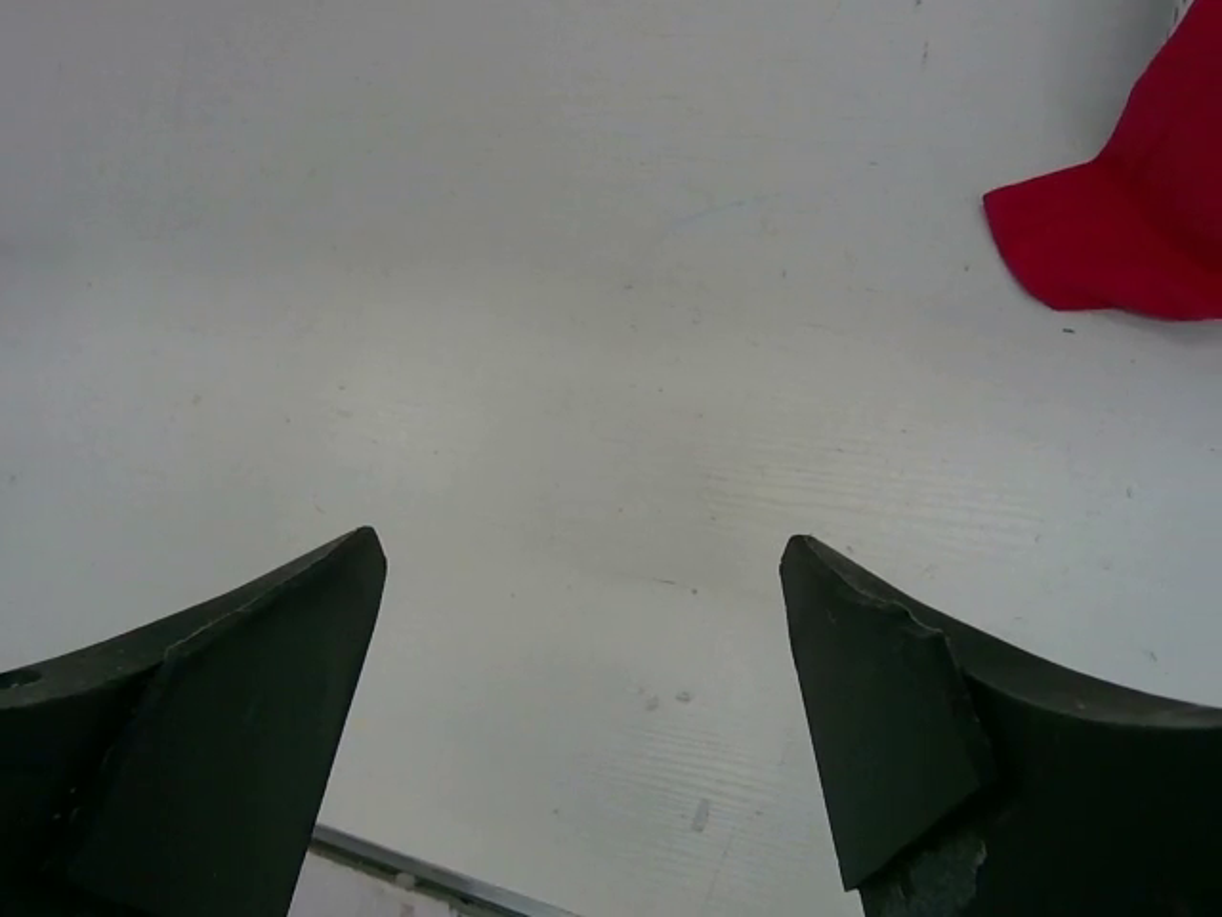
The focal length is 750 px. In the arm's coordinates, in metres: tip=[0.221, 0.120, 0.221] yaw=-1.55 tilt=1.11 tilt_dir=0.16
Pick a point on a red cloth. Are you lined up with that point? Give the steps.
Red cloth: pixel (1117, 230)
Where the gripper would land if lowered straight down: (718, 594)
Error right in the image: about 0.173 m
Error up in the image: about 0.147 m
Image right, in the arm's axes = (cos(yaw), sin(yaw)) = (cos(-1.55), sin(-1.55)) = (0.021, -1.000)
Image up, in the arm's axes = (-sin(yaw), cos(yaw)) = (1.000, 0.021)
Move = error right * image right + error up * image up = 0.173 * (0.021, -1.000) + 0.147 * (1.000, 0.021) = (0.151, -0.170) m
Target = tip + move = (0.221, 0.120) + (0.151, -0.170) = (0.372, -0.050) m
Length of the move = sqrt(0.151^2 + (-0.170)^2) = 0.227 m
Lined up (within 0.02 m)? 0.227 >= 0.02, so no
